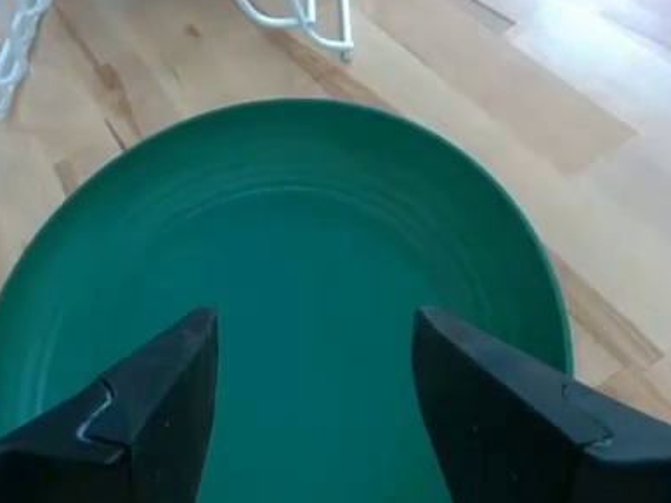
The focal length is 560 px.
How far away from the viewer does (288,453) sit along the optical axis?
233 mm

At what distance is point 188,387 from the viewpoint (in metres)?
0.079

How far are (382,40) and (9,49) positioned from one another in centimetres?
29.2

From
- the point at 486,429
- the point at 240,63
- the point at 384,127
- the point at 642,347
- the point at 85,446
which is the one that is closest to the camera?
the point at 85,446

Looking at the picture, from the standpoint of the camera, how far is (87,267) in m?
0.280

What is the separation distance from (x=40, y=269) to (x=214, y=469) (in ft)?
0.426

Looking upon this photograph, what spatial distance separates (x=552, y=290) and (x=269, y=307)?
0.399 ft

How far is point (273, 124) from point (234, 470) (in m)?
0.166

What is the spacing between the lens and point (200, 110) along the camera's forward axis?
0.344 metres

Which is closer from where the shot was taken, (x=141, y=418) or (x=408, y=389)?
(x=141, y=418)

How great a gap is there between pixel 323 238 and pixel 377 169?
42 mm

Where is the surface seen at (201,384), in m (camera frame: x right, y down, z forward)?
(-0.021, 0.021, 0.088)

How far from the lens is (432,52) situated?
0.332 m

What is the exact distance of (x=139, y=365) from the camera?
0.253 feet

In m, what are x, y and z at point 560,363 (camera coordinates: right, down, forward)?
(0.079, 0.040, 0.210)

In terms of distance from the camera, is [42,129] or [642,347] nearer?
[642,347]

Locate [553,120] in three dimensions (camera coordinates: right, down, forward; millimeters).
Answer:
(110, -67, 295)

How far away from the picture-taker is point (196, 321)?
0.098 m

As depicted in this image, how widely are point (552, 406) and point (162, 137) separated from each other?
0.846 ft

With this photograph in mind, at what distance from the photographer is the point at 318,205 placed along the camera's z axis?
0.936 feet

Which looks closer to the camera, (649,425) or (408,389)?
(649,425)

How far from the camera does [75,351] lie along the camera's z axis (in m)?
0.265

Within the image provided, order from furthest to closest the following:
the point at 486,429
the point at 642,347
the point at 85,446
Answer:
the point at 642,347 > the point at 486,429 > the point at 85,446
